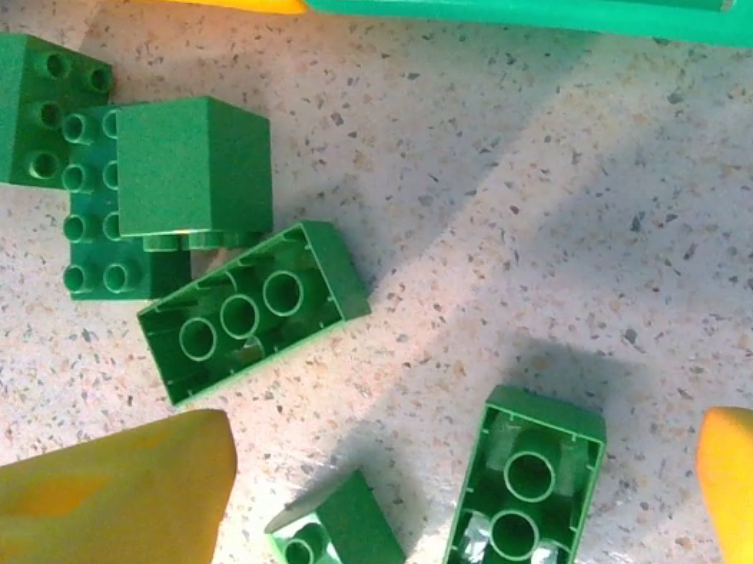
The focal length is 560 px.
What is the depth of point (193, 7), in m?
0.196
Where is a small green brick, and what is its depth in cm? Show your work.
Pixel: (193, 153)
Opposite edges: (192, 99), (197, 248)
Size in the image = sqrt((197 - 192)^2 + (248 - 99)^2) = 149 px
Real size ≈ 4.2 cm
Depth = focal length * real size / size in the image = 560 * 4.2 / 149 = 15.8 cm
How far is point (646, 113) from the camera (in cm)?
15.8
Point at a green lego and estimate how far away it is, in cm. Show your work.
Pixel: (47, 80)
Opposite edges: (54, 45), (54, 188)
Size in the image = 188 - 45 = 143 px
Real size ≈ 4.6 cm
Depth = focal length * real size / size in the image = 560 * 4.6 / 143 = 18.0 cm
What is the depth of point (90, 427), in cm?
20.1
